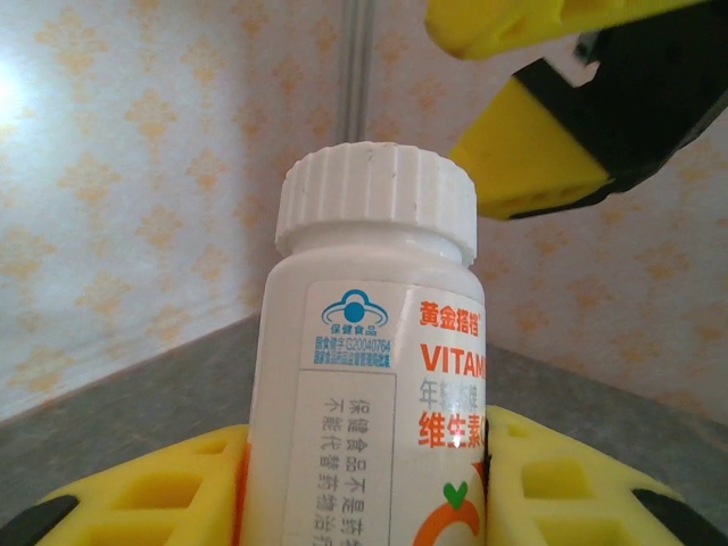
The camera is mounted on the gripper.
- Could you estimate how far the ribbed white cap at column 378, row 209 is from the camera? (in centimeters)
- Maybe 7 centimeters.
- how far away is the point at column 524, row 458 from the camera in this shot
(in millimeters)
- Its depth is about 68 millimeters.
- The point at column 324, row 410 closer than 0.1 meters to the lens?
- yes
